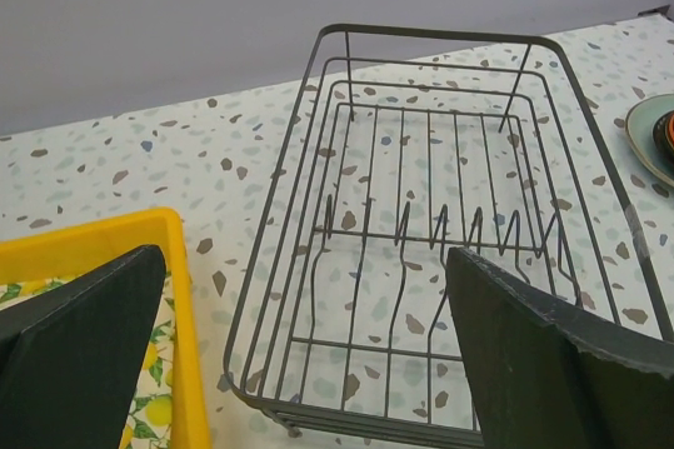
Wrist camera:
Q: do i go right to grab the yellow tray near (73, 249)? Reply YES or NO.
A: NO
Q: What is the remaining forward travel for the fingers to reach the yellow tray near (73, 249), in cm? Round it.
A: The yellow tray near (73, 249): 15 cm.
